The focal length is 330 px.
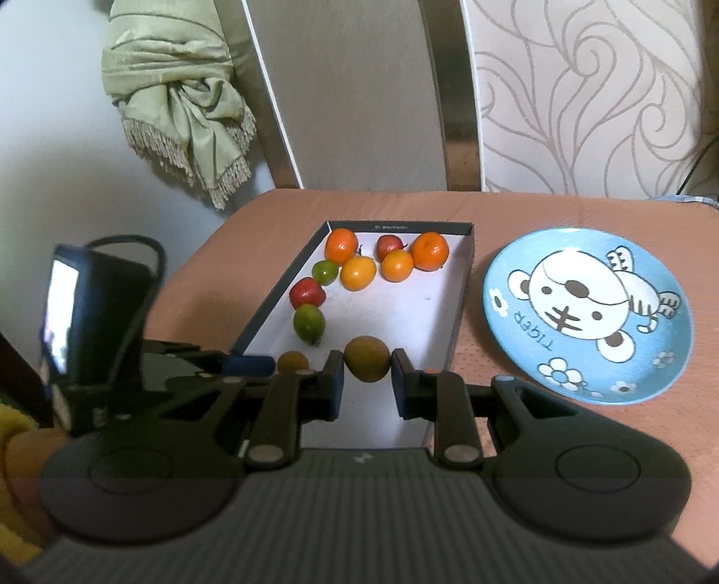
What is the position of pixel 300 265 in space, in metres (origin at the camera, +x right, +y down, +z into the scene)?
(-0.069, -0.012, 0.356)

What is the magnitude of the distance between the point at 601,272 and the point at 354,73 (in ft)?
1.430

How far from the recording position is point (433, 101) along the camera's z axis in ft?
1.446

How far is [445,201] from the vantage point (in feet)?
1.482

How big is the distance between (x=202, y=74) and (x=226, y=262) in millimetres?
319

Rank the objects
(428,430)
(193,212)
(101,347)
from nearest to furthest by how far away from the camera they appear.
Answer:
(101,347) → (428,430) → (193,212)

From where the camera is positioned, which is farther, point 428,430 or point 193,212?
point 193,212

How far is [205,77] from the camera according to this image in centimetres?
43.8

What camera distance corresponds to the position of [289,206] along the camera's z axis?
21.62 inches

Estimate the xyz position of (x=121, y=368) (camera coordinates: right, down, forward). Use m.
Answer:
(-0.093, 0.035, 0.100)

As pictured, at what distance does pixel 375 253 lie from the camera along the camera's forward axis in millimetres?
364

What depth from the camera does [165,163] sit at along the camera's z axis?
48.2 cm

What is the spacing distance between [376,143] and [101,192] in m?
0.500

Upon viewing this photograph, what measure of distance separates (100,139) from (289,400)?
0.626 metres

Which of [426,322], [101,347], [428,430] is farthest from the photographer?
[426,322]

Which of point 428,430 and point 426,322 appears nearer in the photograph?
point 428,430

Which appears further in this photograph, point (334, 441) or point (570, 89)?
point (570, 89)

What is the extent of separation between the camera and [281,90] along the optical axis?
502 mm

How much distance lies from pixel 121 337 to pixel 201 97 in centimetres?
51.2

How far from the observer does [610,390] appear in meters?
0.191

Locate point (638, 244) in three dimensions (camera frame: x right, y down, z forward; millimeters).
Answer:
(335, -40, 305)

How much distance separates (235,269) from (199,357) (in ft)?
0.802

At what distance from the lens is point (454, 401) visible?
3.09 inches
